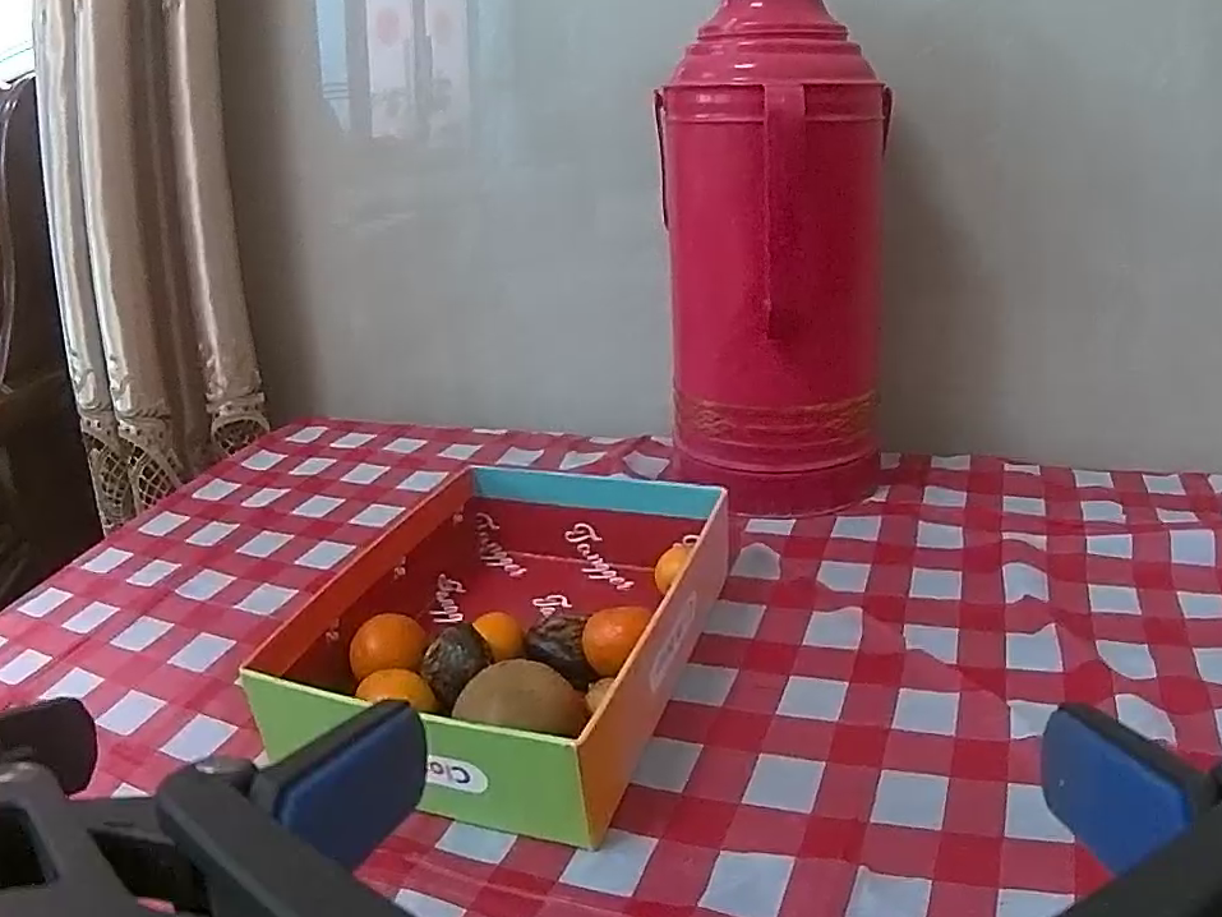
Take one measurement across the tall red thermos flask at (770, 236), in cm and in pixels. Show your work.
Physical span ≈ 13.6 cm
Endpoints: (669, 236), (879, 236)
Apparent span = 879 − 669 = 210 px
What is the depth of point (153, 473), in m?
0.781
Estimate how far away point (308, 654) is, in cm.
42.0
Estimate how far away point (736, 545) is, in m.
0.604
